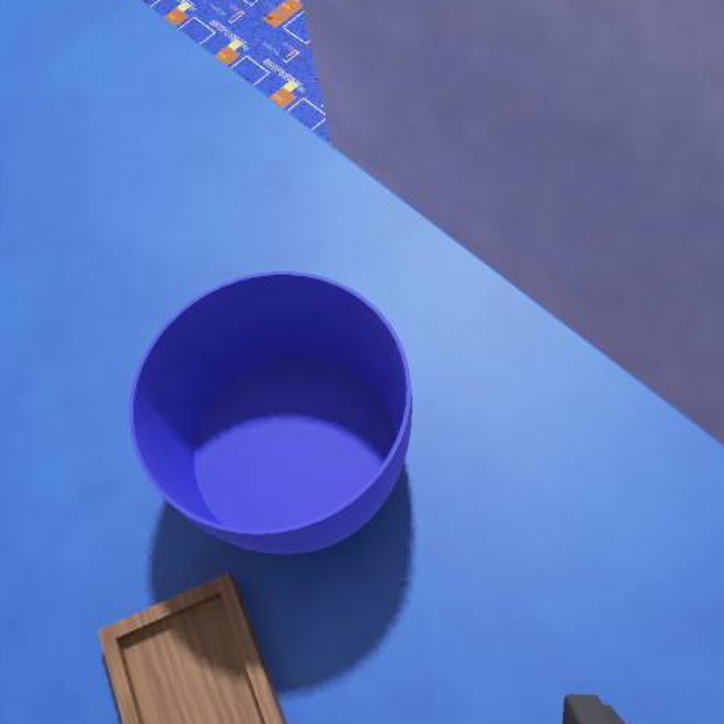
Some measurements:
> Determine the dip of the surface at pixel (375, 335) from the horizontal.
86 degrees
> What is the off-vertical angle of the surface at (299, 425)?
90 degrees
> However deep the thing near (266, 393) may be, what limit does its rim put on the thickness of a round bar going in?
12.8 cm
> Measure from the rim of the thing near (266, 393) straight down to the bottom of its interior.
7.1 cm
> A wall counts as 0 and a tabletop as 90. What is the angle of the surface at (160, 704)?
90 degrees
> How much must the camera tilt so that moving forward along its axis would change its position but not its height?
63 degrees
